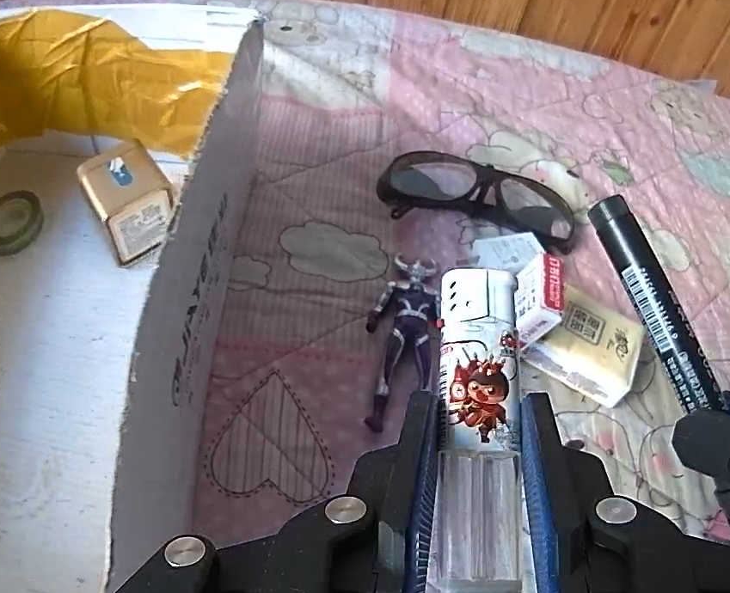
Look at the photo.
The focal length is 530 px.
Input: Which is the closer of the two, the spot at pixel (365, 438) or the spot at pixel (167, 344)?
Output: Closer: the spot at pixel (167, 344)
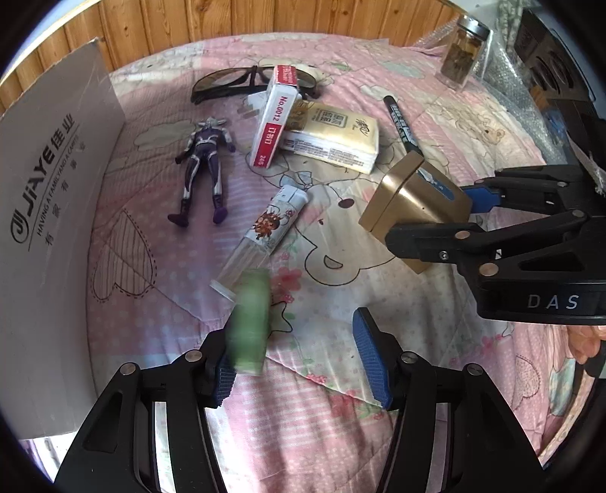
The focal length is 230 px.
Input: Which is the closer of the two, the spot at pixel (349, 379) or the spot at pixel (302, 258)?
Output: Closer: the spot at pixel (349, 379)
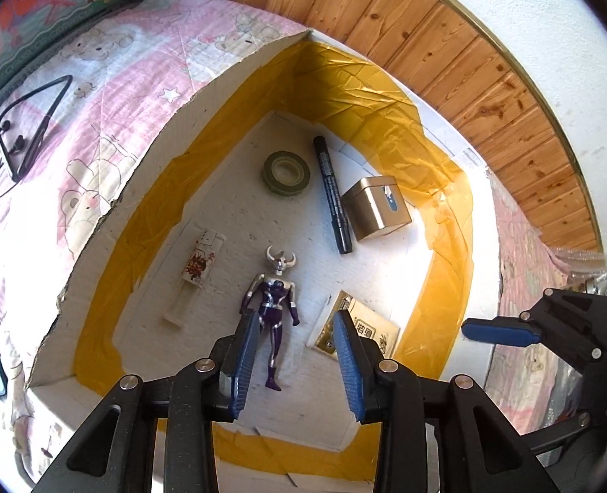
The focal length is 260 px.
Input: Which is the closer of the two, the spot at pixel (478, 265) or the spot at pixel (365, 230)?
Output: Closer: the spot at pixel (478, 265)
